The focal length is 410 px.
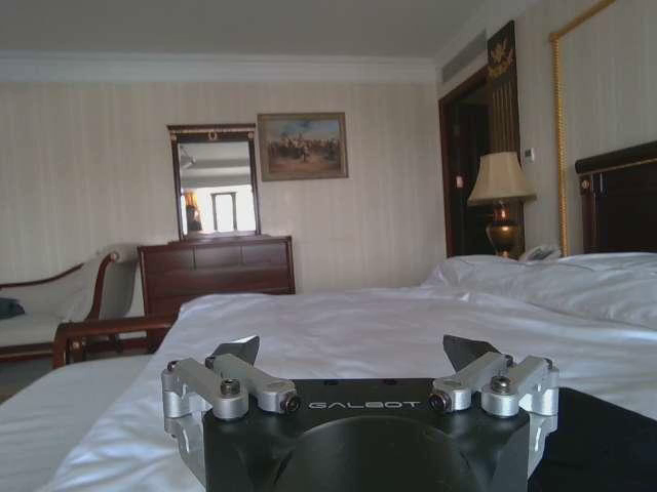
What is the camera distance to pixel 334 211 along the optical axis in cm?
377.6

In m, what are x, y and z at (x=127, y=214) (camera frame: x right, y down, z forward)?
(-1.724, -0.314, 3.425)

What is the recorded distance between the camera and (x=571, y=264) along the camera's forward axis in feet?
3.967

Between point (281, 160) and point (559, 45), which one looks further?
point (281, 160)

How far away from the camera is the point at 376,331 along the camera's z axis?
997 mm

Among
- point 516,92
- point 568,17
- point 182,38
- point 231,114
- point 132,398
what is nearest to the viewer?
point 132,398

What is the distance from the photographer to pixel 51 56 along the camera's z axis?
10.608ft

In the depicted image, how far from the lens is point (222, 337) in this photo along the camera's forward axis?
3.404 feet

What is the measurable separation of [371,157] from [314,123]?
0.612 meters

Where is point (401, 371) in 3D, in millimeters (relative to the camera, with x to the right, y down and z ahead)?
(127, 216, 727)

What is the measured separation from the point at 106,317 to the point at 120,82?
1977 mm

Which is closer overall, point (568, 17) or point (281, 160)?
point (568, 17)

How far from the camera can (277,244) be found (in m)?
3.216

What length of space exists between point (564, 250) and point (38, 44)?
4.036 meters

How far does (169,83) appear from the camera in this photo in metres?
3.464

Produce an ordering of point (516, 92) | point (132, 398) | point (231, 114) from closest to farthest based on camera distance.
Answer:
point (132, 398), point (516, 92), point (231, 114)

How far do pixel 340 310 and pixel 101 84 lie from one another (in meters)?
3.279

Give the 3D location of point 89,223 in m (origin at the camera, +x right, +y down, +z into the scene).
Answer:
(-2.018, -0.232, 3.369)

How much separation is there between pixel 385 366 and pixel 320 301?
683mm

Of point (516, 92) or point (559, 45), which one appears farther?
point (516, 92)

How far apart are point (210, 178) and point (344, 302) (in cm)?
253.8

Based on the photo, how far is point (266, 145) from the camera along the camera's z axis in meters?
3.625

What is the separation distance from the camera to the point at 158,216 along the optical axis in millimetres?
3472
